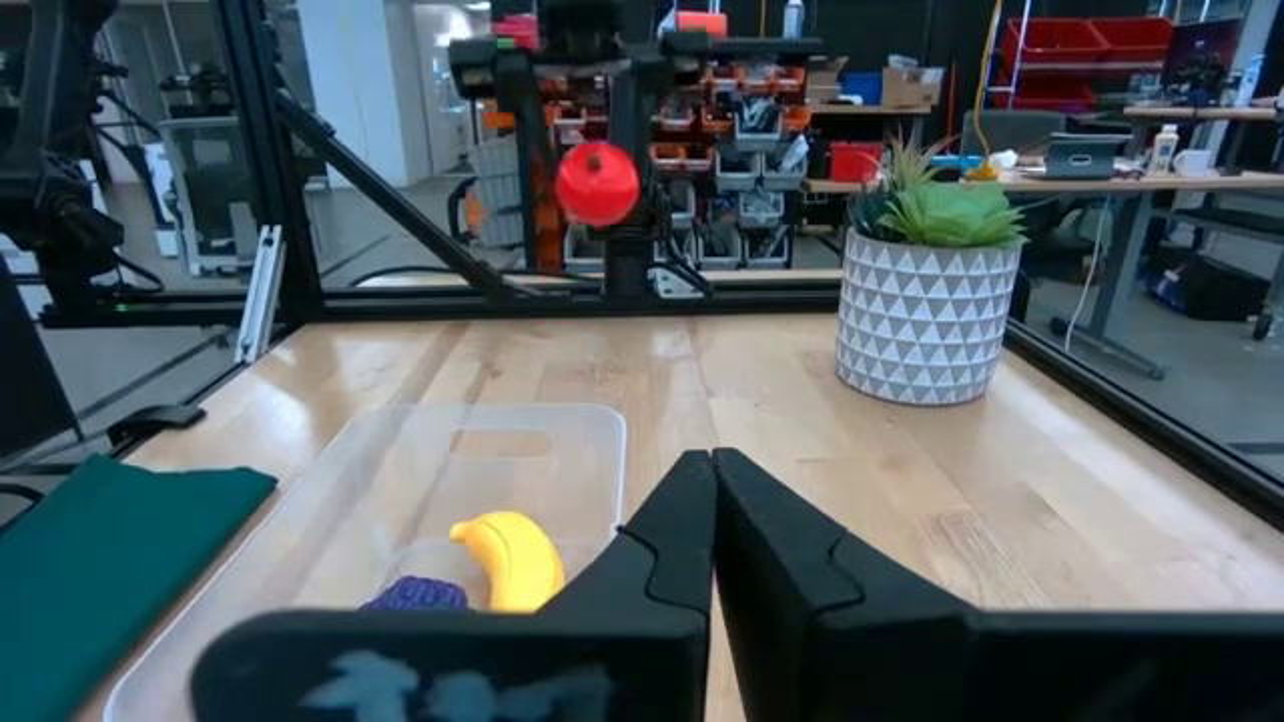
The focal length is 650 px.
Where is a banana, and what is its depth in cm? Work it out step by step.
Location: (506, 540)
Opposite edges: (486, 572), (547, 538)
Apparent size = √((547 - 486)² + (572 - 538)²) = 70 px
True size ≈ 3.2 cm
Distance from the camera = focal length · true size / apparent size = 650 · 3.2 / 70 = 29.7 cm
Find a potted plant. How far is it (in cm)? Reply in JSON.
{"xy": [933, 231], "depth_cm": 46.4}
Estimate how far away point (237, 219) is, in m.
2.828
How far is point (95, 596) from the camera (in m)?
0.301
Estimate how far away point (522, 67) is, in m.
0.437
